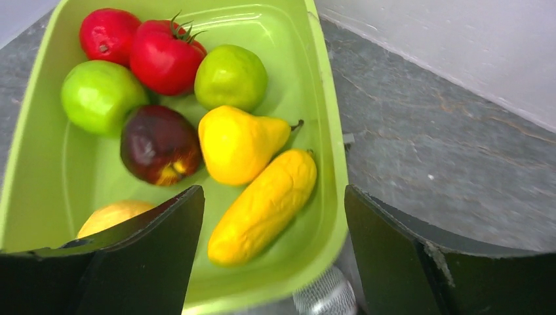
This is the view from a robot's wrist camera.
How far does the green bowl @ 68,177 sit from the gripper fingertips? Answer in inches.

About 9.7 inches straight-line.

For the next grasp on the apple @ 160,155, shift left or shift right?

left

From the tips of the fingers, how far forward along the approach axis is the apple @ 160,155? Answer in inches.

The apple @ 160,155 is 2.9 inches ahead.

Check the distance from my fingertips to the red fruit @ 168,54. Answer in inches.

The fingertips are 8.0 inches from the red fruit @ 168,54.

